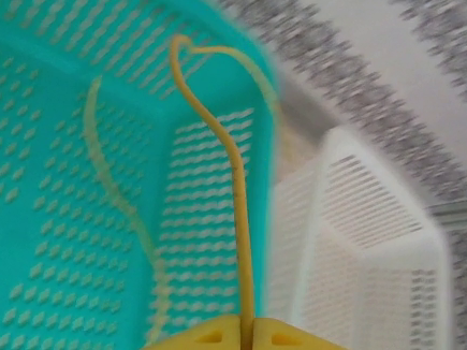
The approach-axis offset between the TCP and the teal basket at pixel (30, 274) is 15 centimetres.
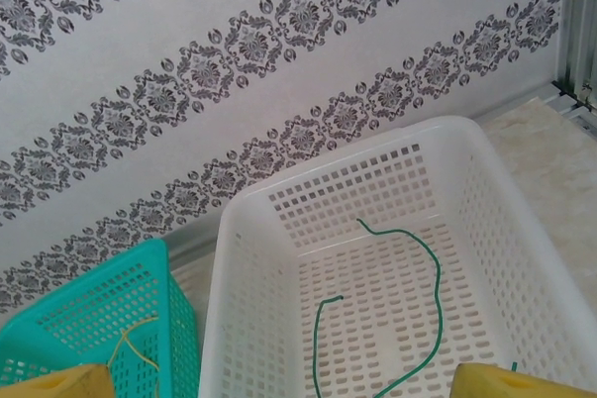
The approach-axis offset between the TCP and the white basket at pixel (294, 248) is 34 centimetres.
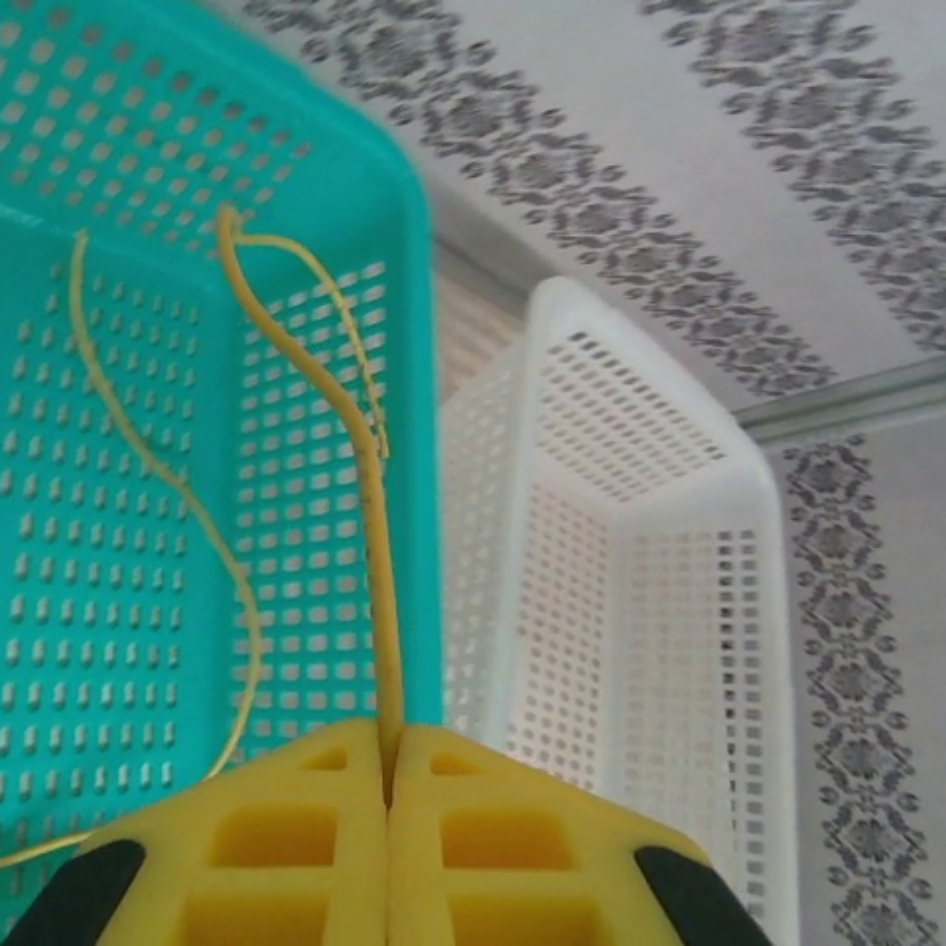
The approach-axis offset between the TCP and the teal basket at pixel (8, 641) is 15 centimetres.
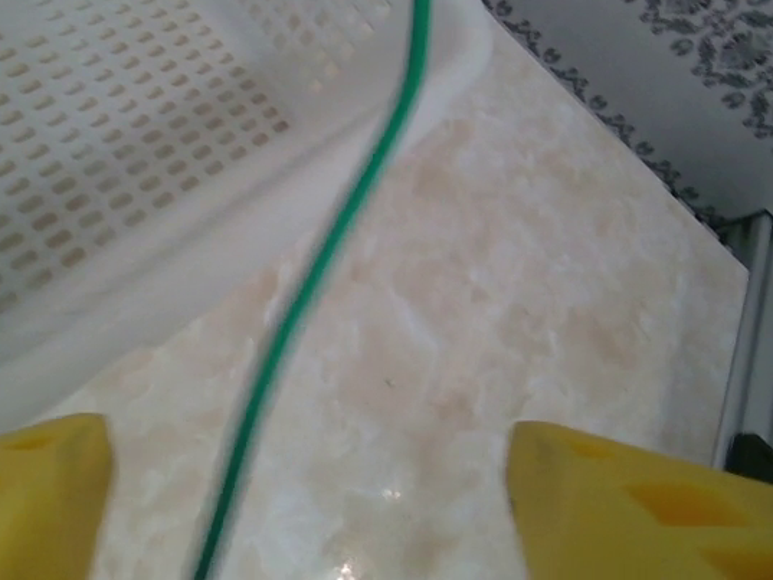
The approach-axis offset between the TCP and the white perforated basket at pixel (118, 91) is 20 centimetres.
